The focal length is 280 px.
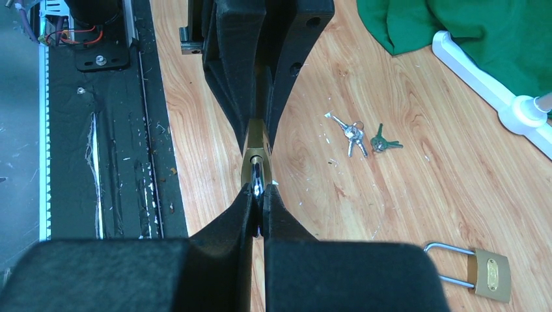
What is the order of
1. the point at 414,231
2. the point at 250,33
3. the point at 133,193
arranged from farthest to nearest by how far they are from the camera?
the point at 414,231
the point at 133,193
the point at 250,33

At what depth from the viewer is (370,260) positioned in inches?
1.27

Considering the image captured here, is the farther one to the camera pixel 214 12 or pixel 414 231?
pixel 414 231

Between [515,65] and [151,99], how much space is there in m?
0.568

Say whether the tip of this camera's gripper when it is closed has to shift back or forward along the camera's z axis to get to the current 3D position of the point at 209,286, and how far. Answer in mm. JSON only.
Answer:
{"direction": "back", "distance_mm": 102}

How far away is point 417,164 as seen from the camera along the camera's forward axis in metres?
0.408

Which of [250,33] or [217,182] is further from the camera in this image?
[217,182]

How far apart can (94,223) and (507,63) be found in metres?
0.640

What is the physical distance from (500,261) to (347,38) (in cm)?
39.2

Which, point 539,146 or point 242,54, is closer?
point 242,54

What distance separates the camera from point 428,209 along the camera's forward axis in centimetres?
38.6

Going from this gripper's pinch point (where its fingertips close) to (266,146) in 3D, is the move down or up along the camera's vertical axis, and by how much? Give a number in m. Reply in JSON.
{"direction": "up", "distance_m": 0.024}

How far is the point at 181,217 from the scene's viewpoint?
14.03 inches

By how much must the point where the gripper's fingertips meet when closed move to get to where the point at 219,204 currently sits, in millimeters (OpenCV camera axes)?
(-62, 44, 207)

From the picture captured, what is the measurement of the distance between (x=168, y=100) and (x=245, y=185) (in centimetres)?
30.4

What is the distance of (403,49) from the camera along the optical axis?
1.531ft

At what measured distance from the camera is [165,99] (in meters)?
0.399

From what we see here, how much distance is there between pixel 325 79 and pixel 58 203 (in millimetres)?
396

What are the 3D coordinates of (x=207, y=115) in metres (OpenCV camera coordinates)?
(-0.093, -0.055, 0.394)

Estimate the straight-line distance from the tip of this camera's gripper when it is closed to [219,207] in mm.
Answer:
220

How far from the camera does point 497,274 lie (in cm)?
35.1

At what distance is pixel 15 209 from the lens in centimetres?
32.3

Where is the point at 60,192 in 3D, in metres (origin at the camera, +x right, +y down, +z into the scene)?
(-0.256, 0.046, 0.334)

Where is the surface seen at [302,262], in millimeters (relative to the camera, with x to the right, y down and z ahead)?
(3, 12, 32)

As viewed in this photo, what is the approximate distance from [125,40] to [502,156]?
0.598 meters

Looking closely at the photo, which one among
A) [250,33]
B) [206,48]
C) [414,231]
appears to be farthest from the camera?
[414,231]

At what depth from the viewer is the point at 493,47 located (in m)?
0.431
